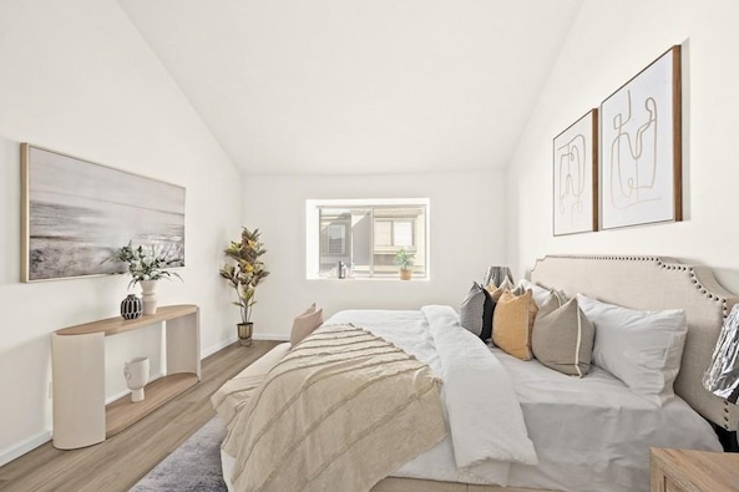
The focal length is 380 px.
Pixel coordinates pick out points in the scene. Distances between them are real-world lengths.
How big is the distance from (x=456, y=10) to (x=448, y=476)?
10.4ft

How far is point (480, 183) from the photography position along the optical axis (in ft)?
15.9

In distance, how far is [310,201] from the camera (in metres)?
5.20

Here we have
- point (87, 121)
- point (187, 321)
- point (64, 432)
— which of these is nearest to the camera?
point (64, 432)

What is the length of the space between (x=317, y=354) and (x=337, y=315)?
45.0 inches

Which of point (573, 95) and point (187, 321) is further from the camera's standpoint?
point (187, 321)

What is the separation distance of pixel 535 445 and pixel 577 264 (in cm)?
153

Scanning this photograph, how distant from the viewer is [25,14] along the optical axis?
2290mm

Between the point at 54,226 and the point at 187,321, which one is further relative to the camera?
the point at 187,321

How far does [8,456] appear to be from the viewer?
2128mm

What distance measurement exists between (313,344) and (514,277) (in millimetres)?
3036

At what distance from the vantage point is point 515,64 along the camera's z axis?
3428 mm

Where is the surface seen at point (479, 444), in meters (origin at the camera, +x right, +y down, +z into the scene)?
(0.42, 0.76, 1.46)

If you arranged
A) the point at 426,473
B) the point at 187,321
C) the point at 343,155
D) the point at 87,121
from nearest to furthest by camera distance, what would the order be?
the point at 426,473
the point at 87,121
the point at 187,321
the point at 343,155

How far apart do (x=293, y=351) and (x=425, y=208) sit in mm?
3499

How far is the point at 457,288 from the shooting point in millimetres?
4863

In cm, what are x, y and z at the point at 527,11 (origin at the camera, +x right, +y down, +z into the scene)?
(124, -183, 300)

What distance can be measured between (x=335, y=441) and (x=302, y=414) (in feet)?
0.58

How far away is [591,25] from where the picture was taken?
2735mm

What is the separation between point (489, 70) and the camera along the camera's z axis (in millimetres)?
3499

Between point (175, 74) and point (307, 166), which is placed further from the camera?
point (307, 166)

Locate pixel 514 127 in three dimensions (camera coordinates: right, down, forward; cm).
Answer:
(157, -128, 415)

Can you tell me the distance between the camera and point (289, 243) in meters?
5.11
